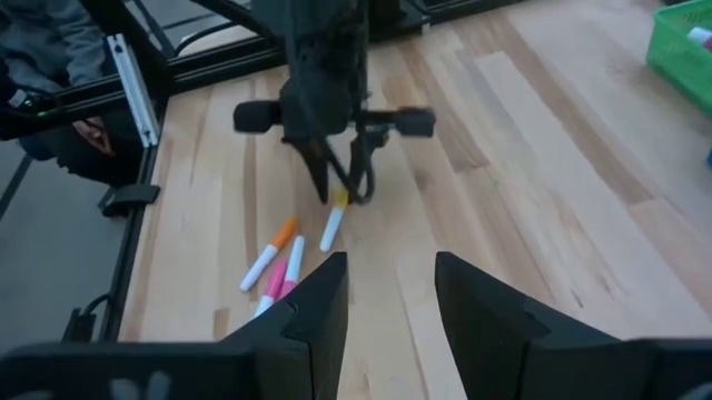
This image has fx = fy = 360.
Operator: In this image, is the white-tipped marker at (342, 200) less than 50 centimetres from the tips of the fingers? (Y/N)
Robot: Y.
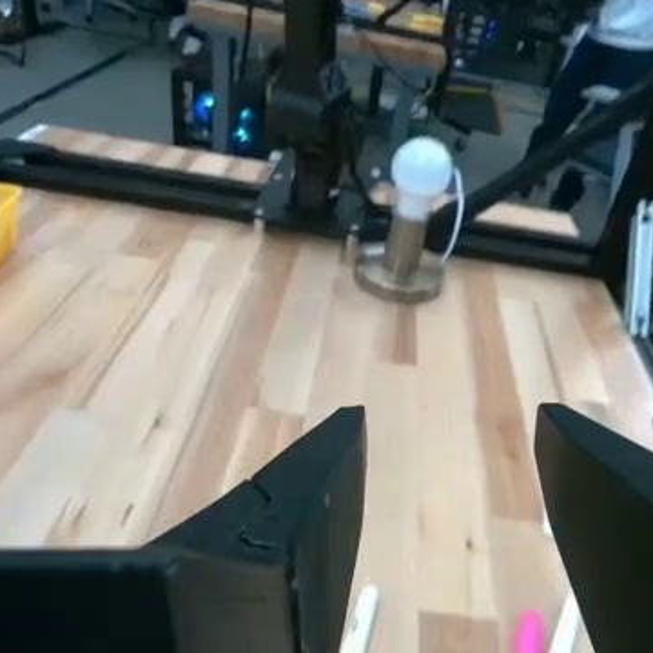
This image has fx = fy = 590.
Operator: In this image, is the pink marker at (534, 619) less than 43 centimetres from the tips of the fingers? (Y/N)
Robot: Y.
